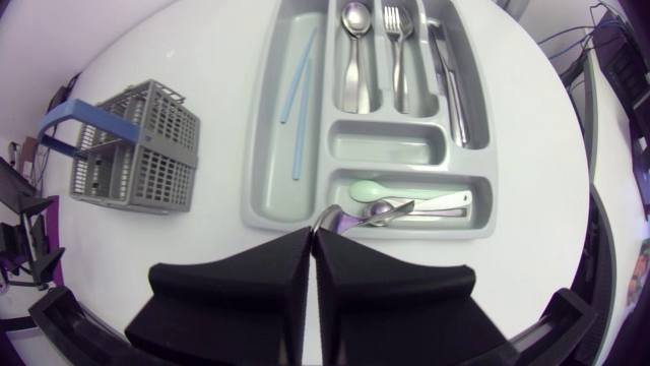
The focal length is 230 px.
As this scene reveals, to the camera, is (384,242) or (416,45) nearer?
(384,242)

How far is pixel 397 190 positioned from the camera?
0.247 meters

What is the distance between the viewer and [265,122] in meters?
0.271

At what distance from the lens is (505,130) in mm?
243

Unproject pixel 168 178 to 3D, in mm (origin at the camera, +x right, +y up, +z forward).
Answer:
(-183, -9, 245)

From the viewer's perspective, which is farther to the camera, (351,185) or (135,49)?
(135,49)

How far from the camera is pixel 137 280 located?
0.283 metres

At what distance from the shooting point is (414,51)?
0.279 meters

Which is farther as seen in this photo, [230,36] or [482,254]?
[230,36]

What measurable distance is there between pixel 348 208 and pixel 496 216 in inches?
6.81

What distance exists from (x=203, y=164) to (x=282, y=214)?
0.140 m

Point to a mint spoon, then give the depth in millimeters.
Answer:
(381, 191), 249 millimeters

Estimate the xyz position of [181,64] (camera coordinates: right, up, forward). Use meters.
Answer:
(-0.265, 0.210, 0.364)

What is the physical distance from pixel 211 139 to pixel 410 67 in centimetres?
30.0

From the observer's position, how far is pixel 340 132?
0.257 metres

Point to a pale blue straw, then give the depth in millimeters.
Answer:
(303, 109), 291 millimeters

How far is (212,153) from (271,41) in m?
0.174

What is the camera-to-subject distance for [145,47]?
421 millimetres

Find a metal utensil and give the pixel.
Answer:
(327, 215)

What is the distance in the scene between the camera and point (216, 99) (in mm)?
324
